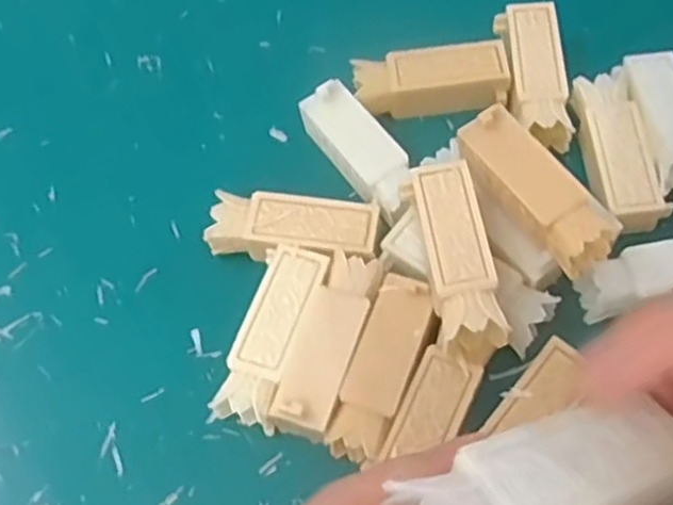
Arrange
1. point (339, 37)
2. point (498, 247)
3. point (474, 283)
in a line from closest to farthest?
point (474, 283) < point (498, 247) < point (339, 37)

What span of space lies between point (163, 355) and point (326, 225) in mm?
75

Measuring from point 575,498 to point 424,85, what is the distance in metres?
0.200

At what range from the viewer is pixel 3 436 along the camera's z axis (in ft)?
0.890

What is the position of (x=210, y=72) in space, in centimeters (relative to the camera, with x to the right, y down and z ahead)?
(-5.4, -7.7, 33.4)

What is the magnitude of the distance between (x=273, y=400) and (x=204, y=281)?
6.3 cm

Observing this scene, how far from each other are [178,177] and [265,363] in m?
0.097

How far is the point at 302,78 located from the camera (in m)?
0.328

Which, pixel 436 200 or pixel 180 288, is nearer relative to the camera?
pixel 436 200

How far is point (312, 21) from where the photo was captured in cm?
34.1

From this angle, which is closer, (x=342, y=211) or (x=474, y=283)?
(x=474, y=283)

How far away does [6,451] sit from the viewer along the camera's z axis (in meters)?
0.268

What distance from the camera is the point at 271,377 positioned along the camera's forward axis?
25.2 centimetres

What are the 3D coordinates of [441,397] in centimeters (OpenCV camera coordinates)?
(3.3, 4.6, 24.4)

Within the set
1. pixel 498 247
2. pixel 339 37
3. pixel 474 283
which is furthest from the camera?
pixel 339 37

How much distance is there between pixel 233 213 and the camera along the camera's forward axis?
280mm

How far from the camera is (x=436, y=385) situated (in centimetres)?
24.6

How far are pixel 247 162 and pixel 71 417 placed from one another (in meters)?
0.116

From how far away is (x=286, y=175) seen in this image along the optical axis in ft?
1.009

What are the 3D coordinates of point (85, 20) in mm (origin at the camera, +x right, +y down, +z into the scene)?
(-112, -104, 351)

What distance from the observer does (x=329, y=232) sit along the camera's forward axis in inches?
10.72

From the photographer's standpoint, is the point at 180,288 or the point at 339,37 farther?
the point at 339,37

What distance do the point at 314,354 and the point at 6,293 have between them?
0.409 ft
